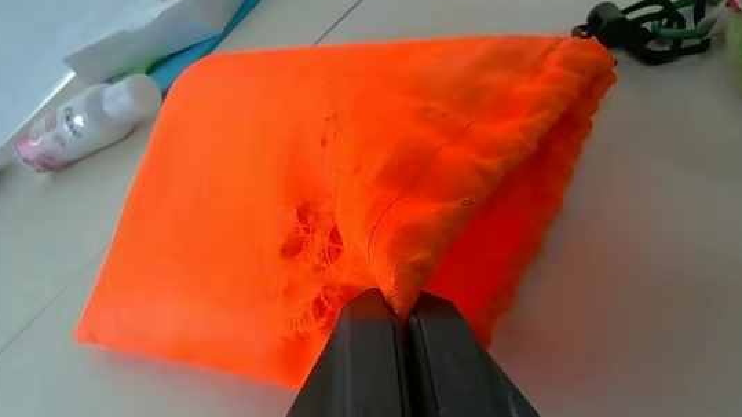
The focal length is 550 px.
<question>If a laser pointer's dot moved from the orange pouch near (307,178) to the cap near (132,99) on a screen displaying this picture, would it travel left or right?</question>
<answer>Left</answer>
<question>Ignoring the half of the frame that the cap near (132,99) is in, which half remains to look at, right or left?</question>
<answer>Right</answer>
<question>At a constant speed, which of the cap near (132,99) or the orange pouch near (307,178) would the camera reach sooner if heading straight for it?</question>
<answer>The orange pouch</answer>
<question>Sliding a ruler held flat across the picture from its bottom edge upward, which of the orange pouch near (307,178) or the cap near (132,99) does the ruler reach first?</question>
<answer>The orange pouch</answer>
<question>If someone said the cap near (132,99) is nearer the camera than the orange pouch near (307,178), would they be wrong or right?</question>
<answer>Wrong</answer>
